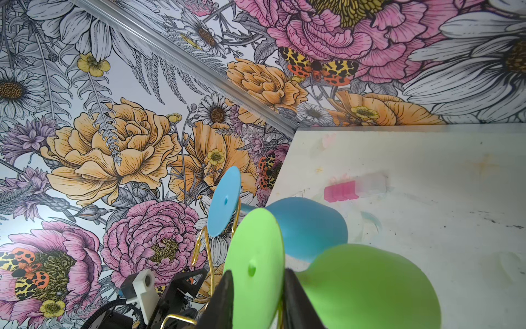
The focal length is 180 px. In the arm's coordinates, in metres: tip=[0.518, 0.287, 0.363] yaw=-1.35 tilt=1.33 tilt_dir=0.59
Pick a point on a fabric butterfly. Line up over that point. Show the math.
Fabric butterfly: pixel (335, 72)
Spot straight below the gripper: (468, 312)
Offset right in the image ≈ 0.028 m, after correcting for the viewing angle (in raw pixels, the point is left of the landing spot)
Offset up in the image ≈ 0.359 m
Image right, in the arm's axes = (cos(yaw), sin(yaw)) = (cos(-1.35), sin(-1.35)) = (0.219, -0.976)
Image up, in the arm's axes = (-sin(yaw), cos(yaw)) = (0.976, 0.219)
Move = offset right × image right + offset up × image up = 0.028 × (0.219, -0.976) + 0.359 × (0.976, 0.219) = (0.357, 0.051) m
New position = tip + move = (0.518, 0.287) + (0.357, 0.051) = (0.875, 0.338) m
Distance to move = √(0.357² + 0.051²) = 0.361 m
Lined up already (within 0.02 m)? 0.361 ≥ 0.02, so no
